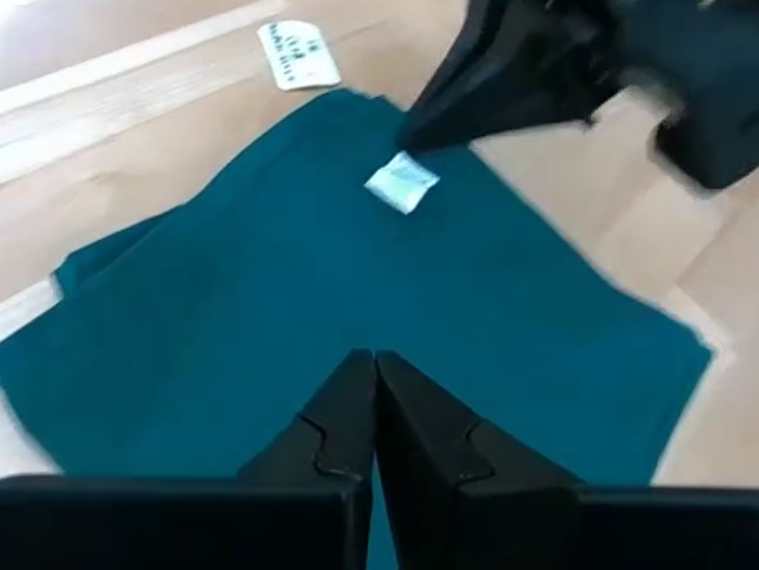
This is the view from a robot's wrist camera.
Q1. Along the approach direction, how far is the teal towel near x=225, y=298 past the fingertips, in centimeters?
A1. roughly 11.4 cm

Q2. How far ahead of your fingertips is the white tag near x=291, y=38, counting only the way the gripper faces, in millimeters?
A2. roughly 244 mm

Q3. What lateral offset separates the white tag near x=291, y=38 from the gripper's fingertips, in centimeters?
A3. left by 2.8 cm

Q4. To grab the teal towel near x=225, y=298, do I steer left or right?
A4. left

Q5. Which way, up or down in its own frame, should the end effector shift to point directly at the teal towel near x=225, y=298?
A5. down

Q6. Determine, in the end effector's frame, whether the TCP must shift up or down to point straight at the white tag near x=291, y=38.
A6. up

